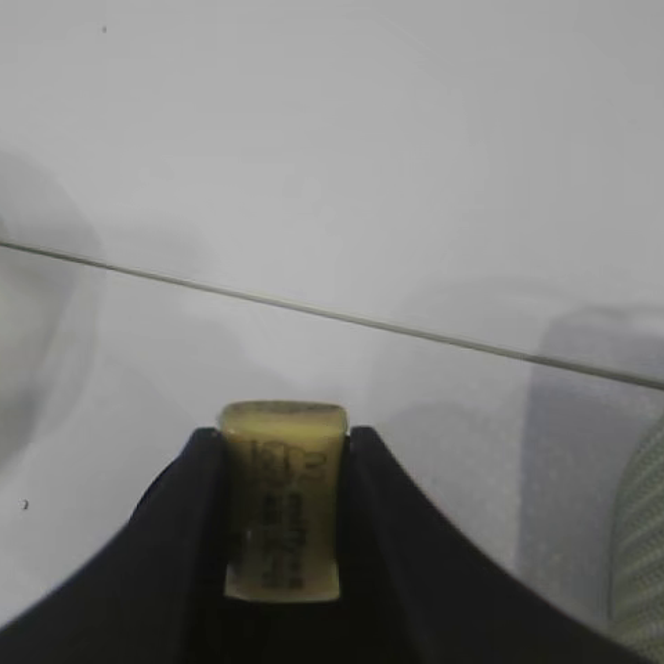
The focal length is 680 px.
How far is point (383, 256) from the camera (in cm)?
34.6
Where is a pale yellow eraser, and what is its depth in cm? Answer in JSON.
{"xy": [282, 505], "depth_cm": 11.3}
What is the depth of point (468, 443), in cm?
29.6
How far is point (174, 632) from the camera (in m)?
0.064
